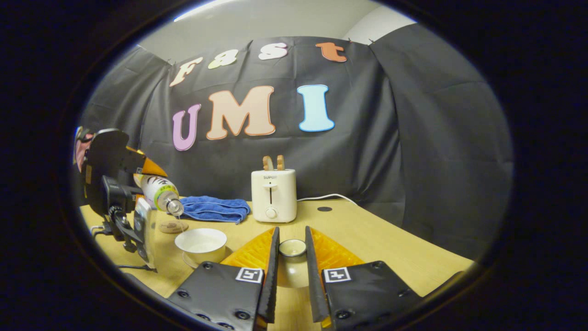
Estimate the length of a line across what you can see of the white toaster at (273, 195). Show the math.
Actual size ≈ 14.2 cm
Edge pixels: (252, 196), (296, 195)
Apparent size = √((296 - 252)² + (196 - 195)²) = 44 px
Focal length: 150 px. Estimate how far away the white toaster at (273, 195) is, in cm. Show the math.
Distance from the camera = focal length · actual size / apparent size = 150 · 14.2 / 44 = 48.4 cm
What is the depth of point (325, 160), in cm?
72.0
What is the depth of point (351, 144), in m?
0.71
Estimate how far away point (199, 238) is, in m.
0.20
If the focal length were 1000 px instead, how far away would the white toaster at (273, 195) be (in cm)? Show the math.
Distance from the camera = focal length · actual size / apparent size = 1000 · 14.2 / 44 = 322.7 cm
